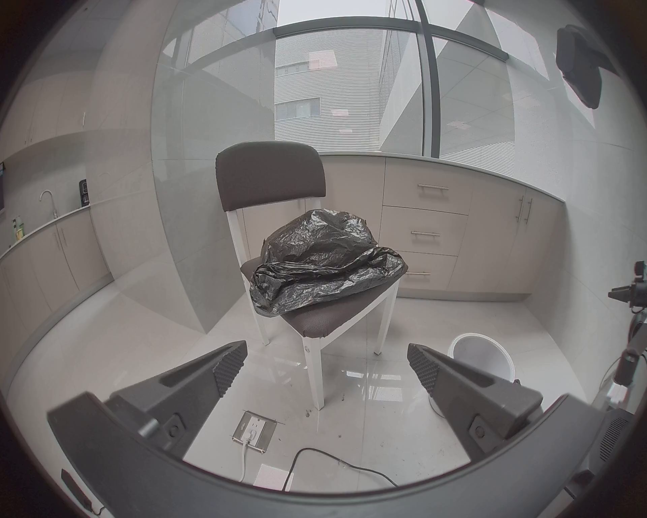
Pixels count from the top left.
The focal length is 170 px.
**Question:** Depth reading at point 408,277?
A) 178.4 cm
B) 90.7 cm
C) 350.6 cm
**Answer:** B)

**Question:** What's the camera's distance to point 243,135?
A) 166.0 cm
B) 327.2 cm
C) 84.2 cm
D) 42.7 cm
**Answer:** C)

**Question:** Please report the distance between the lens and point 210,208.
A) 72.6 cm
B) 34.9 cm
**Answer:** A)

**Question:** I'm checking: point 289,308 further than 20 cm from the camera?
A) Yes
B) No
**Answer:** A)

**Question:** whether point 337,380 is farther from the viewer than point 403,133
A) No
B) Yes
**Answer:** A)

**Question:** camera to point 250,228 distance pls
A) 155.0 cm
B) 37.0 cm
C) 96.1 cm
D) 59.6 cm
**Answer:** C)

